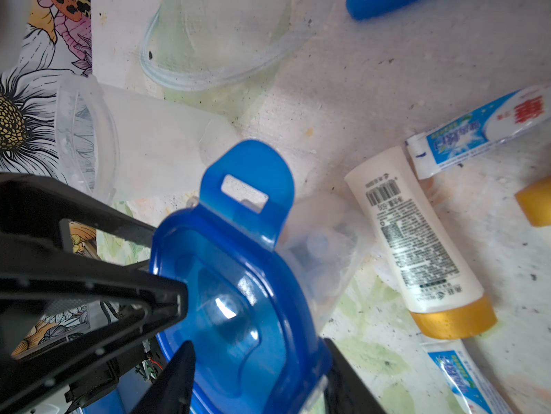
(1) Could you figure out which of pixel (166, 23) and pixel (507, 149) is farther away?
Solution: pixel (166, 23)
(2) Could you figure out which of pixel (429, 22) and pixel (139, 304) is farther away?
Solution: pixel (429, 22)
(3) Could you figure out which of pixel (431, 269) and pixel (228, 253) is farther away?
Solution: pixel (431, 269)
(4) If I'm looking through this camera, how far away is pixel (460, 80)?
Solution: 15.5 cm
